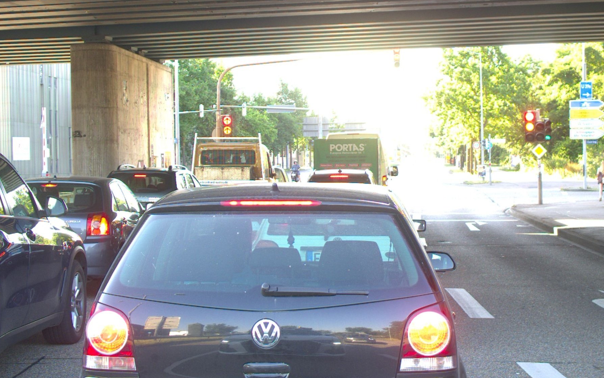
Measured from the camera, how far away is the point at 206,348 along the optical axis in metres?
4.43

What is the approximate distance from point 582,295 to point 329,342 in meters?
10.8

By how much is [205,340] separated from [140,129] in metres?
28.2

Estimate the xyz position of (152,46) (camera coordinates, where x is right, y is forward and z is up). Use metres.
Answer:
(-4.37, 33.79, 4.15)

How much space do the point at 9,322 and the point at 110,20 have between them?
21.0 metres

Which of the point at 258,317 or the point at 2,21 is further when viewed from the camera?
the point at 2,21

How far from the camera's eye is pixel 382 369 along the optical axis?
4363mm

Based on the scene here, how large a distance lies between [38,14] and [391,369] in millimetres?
23464

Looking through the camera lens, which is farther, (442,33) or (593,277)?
(442,33)

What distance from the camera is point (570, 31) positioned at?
31.9 metres

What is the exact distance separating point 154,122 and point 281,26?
236 inches

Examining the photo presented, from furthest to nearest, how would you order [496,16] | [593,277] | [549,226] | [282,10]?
[549,226]
[496,16]
[282,10]
[593,277]

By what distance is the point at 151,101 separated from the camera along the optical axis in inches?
1323

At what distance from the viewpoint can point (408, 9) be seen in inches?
1047

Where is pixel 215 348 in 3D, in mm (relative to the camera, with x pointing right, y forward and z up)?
(-329, 4385, -601)

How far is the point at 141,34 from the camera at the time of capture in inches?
1209

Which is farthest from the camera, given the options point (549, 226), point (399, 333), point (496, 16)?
point (549, 226)

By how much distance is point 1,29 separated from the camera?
1147 inches

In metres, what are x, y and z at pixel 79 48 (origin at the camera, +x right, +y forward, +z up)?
(-6.63, 34.37, 4.16)

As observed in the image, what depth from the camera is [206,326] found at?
435 centimetres

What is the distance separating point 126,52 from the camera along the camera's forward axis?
30875mm

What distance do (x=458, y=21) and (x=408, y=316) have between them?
1020 inches

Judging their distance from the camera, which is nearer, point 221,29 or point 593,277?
point 593,277
